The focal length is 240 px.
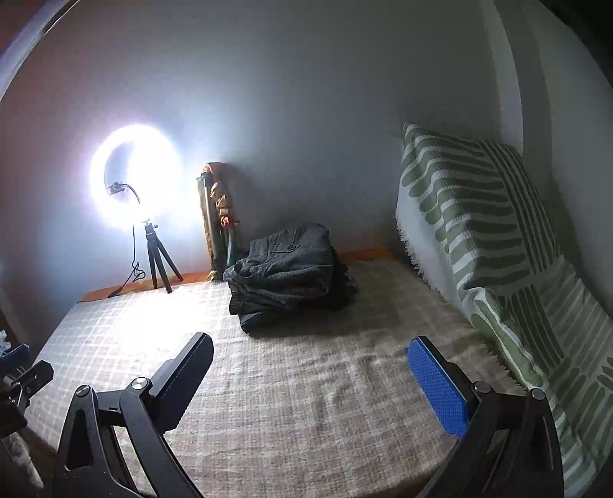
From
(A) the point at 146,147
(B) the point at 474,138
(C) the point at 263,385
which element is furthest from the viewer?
(B) the point at 474,138

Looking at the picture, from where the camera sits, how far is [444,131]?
57.2 cm

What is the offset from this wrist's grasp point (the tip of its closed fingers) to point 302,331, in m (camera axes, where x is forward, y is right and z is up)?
(0.306, -0.012, -0.092)

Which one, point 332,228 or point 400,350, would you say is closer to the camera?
point 400,350

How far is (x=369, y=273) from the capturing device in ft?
2.020

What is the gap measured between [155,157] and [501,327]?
875mm

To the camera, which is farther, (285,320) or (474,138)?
(474,138)

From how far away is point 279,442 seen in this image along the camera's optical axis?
24.1cm

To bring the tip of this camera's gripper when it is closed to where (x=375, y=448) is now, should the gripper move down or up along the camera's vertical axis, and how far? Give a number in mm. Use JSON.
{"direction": "down", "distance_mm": 195}

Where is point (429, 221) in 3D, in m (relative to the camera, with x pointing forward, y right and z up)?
(0.530, 0.311, 0.111)

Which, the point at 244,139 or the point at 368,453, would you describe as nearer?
the point at 368,453

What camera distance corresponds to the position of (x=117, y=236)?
537 mm

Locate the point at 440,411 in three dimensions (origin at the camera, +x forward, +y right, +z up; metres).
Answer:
(0.068, 0.053, -0.058)

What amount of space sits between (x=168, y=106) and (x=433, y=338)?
32.82 inches

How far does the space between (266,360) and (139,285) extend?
21.53 inches

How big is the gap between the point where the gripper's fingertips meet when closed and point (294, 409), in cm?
23.5

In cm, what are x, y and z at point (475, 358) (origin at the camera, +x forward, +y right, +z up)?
(30.2, 29.2, -16.3)

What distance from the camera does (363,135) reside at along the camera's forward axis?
57.5 cm

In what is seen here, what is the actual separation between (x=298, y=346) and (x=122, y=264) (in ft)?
2.085

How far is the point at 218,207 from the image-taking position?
556 millimetres

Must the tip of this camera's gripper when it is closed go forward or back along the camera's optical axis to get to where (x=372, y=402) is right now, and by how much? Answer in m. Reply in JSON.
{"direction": "forward", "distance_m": 0.153}

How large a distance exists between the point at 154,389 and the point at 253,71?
2.237ft

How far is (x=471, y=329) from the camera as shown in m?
0.365

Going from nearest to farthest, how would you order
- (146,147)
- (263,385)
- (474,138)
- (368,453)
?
(368,453) < (263,385) < (146,147) < (474,138)

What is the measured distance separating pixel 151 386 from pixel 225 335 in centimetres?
40.1

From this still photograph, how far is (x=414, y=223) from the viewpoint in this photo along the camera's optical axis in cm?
56.5

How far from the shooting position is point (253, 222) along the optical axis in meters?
0.656
